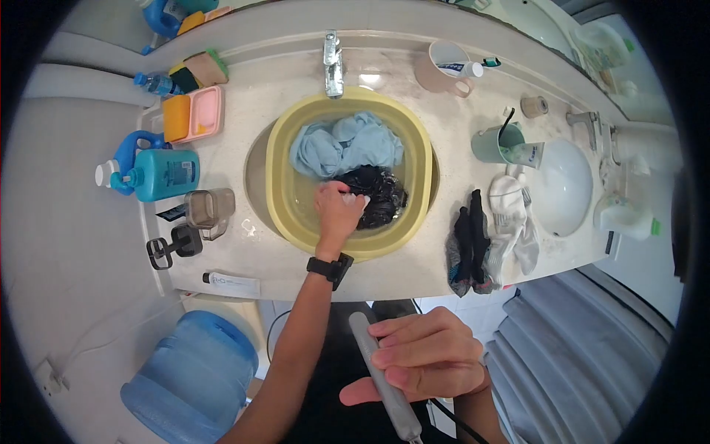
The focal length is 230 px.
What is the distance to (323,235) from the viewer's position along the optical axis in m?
0.400

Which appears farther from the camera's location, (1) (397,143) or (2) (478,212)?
(1) (397,143)

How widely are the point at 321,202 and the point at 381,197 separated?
0.454 feet

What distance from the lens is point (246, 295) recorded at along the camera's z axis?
1.700 feet

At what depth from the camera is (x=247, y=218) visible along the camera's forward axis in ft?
1.565

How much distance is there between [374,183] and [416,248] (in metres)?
0.169

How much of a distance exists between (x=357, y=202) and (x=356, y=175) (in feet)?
0.252

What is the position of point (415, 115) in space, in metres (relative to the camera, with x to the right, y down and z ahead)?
(0.147, -0.227, 0.413)

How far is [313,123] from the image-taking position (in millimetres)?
464

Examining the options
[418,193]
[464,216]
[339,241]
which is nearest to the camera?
[339,241]

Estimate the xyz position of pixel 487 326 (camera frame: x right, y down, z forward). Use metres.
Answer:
(1.196, 0.842, 1.479)

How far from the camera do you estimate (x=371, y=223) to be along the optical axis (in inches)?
20.14

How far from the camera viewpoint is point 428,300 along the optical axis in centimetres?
144.3

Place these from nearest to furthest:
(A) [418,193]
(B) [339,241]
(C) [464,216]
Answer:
(B) [339,241] → (C) [464,216] → (A) [418,193]

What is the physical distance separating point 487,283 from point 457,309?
1.221 metres

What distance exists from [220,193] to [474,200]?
21.67 inches

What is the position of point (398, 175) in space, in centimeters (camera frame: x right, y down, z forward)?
(12.5, -11.6, 50.2)

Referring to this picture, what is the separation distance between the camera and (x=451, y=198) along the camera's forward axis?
1.497 ft

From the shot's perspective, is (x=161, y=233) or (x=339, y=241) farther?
(x=161, y=233)

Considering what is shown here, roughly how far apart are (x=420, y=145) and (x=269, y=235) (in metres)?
0.376

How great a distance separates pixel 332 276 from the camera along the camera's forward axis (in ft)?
1.224

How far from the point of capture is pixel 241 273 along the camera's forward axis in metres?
0.503

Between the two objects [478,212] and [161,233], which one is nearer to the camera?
[478,212]
